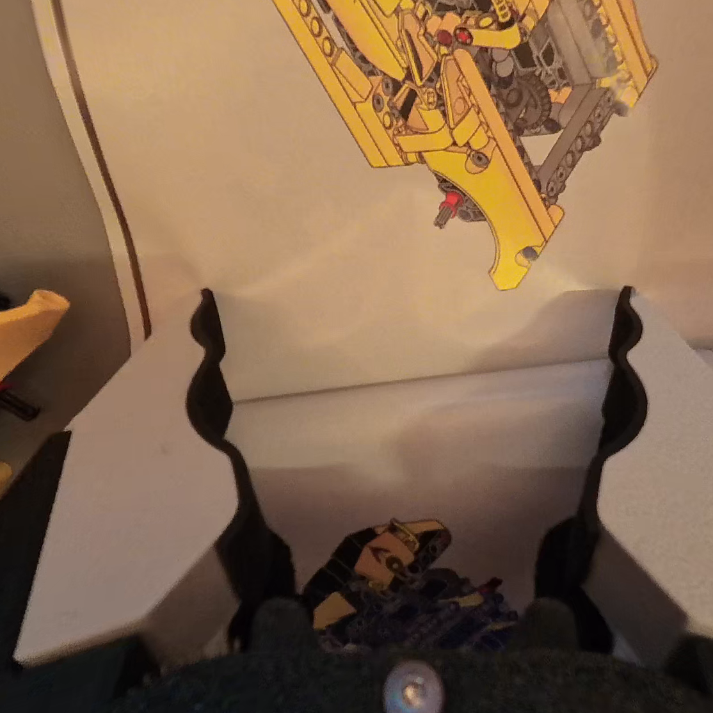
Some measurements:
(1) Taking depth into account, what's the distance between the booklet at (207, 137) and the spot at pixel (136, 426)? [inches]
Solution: roughly 3.3 inches
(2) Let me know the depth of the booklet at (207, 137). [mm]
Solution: 141 millimetres or so.
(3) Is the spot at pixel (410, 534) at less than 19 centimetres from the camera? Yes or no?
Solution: yes
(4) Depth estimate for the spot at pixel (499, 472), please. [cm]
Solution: About 13.7 centimetres.
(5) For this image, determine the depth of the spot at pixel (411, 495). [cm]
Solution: The spot at pixel (411, 495) sits about 14.1 centimetres away.
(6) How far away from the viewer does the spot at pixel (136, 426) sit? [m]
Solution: 0.093 metres, roughly.
